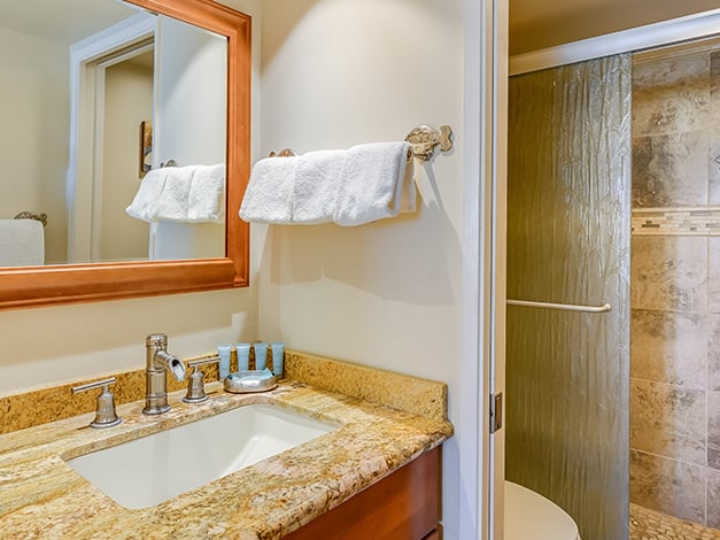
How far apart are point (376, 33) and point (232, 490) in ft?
3.44

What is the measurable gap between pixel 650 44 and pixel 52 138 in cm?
173

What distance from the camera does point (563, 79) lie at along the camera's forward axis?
1772 millimetres

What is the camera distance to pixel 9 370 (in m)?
1.00

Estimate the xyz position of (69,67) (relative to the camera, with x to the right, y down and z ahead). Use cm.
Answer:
(-63, -44, 107)

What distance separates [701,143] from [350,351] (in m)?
1.85

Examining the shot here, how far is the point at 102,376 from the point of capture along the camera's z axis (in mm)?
1128

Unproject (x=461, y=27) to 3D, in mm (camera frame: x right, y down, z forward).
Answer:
(216, -521, 1067)

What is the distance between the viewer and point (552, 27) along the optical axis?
6.51 ft

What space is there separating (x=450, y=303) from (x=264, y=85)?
85 cm

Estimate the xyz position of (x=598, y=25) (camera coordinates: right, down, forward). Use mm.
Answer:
(933, -955, 1947)

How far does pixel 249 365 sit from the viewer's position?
1.37 metres

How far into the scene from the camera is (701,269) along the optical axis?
214cm

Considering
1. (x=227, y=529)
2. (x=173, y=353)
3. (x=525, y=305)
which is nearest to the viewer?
(x=227, y=529)

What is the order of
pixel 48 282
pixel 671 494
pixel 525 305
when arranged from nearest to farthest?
pixel 48 282 → pixel 525 305 → pixel 671 494

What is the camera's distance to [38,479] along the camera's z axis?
80 cm

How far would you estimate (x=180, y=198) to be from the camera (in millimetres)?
1277

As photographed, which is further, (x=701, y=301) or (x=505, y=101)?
(x=701, y=301)

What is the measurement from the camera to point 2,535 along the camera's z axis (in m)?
0.64

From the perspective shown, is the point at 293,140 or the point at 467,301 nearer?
the point at 467,301

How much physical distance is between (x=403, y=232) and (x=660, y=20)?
1510 millimetres

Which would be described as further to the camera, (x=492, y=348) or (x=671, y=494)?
(x=671, y=494)

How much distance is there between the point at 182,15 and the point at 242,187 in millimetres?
452
